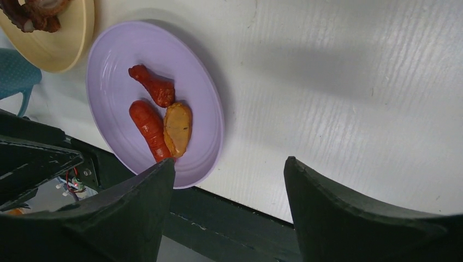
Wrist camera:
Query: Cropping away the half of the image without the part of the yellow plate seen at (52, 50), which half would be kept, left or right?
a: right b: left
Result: b
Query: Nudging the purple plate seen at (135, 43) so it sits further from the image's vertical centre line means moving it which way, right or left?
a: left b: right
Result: a
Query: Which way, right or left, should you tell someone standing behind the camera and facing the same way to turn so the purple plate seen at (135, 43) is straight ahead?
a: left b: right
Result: a
